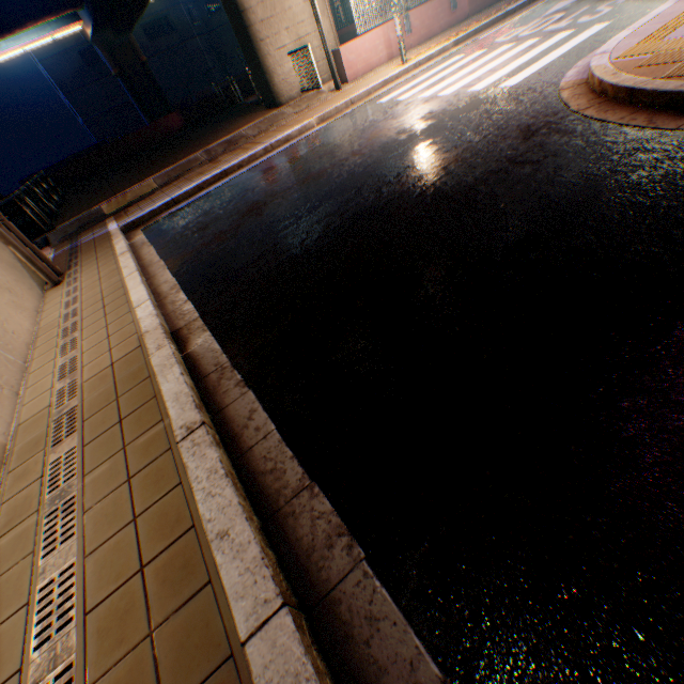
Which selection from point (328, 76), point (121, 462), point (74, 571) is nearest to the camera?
point (74, 571)

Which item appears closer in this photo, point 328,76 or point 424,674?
point 424,674

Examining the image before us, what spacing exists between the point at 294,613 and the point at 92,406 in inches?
108

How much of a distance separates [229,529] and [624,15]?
11.5 m

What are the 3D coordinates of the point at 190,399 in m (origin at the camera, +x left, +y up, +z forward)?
(1.23, -0.46, 2.78)

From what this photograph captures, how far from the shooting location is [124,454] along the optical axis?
258 centimetres

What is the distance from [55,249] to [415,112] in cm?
958

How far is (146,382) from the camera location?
10.4 ft

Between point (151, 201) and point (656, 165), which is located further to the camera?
point (151, 201)

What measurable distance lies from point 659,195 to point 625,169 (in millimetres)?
607

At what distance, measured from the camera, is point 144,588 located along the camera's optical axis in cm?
181

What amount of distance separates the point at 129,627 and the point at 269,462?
1.04 m

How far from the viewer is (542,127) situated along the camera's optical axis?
15.3 feet

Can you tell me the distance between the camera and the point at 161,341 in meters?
3.61

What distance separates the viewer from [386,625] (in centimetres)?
153

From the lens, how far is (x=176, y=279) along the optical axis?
5254mm

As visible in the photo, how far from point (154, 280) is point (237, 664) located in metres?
5.34

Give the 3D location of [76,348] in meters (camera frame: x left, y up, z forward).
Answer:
(3.26, -0.09, 4.20)

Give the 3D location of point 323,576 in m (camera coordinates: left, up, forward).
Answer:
(0.10, -1.20, 1.74)

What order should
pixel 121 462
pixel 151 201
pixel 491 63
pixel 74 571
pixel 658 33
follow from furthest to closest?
pixel 151 201 > pixel 491 63 > pixel 658 33 > pixel 121 462 > pixel 74 571

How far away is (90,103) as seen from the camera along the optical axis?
128ft

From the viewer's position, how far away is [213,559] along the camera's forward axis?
1793 mm

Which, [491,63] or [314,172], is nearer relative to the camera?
[314,172]
